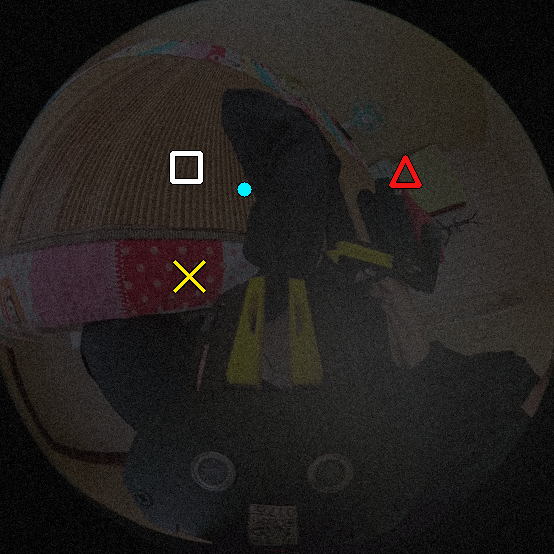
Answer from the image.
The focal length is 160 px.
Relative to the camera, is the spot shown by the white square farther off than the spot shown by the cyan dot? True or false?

false

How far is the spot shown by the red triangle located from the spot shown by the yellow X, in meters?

3.278 metres

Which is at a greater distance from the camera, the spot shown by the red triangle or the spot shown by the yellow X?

the spot shown by the red triangle

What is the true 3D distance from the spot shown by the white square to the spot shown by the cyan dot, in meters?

0.118 metres

